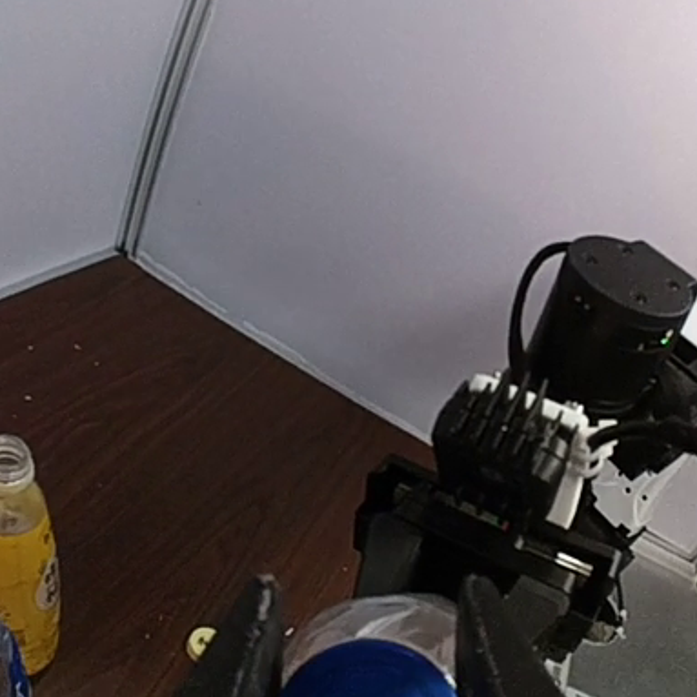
What is the projected distance from the fingertips to the bottle at (8,563) along the approach direction (m)? Answer: 0.127 m
How far are the gripper fingertips from the blue cap at (359,672) (m)? Answer: 0.011 m
gripper to the bottle at (8,563): go left or go right? Answer: Left
